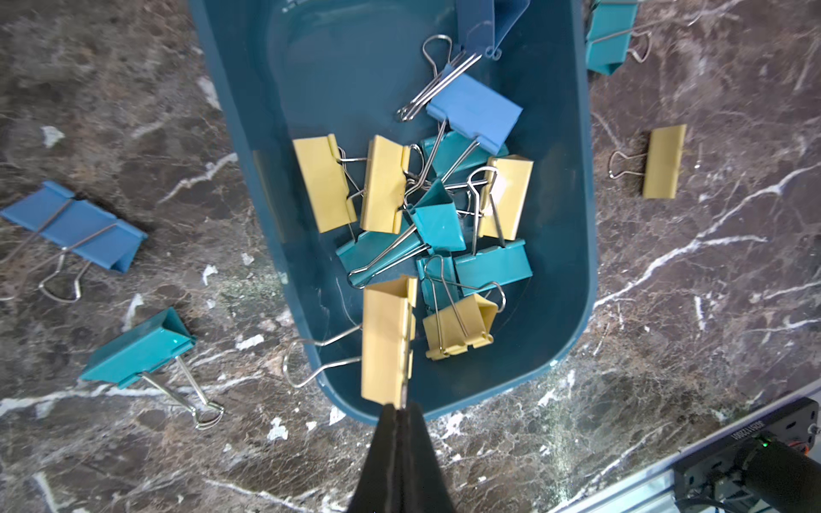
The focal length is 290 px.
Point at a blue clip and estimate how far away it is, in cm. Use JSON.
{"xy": [497, 264], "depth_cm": 20.1}
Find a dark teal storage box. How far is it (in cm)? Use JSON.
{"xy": [317, 66], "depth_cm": 17.0}
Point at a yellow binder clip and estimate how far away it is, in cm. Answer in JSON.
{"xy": [457, 328], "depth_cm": 17.7}
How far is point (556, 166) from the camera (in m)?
0.163
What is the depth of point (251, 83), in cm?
13.8
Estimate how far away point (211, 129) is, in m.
0.169
